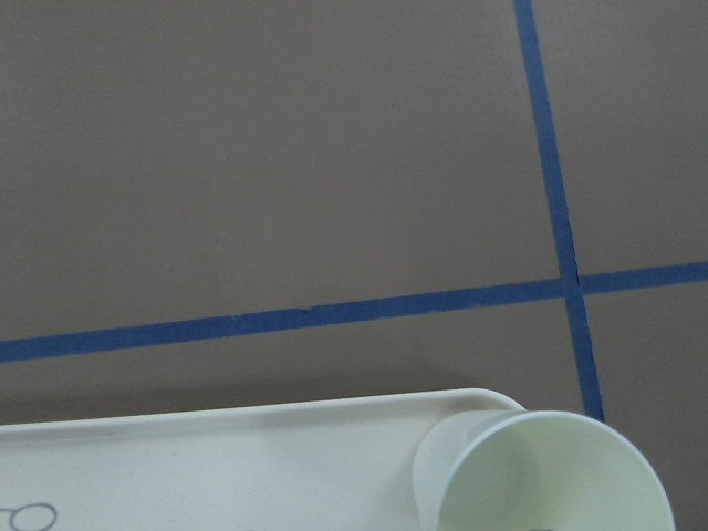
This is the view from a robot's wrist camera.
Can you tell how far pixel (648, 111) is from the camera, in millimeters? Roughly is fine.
276
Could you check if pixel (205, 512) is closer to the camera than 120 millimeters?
no
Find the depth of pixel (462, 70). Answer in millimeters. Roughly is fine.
271
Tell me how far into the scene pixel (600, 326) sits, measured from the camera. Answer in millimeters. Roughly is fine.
256
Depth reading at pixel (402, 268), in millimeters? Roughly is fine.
253
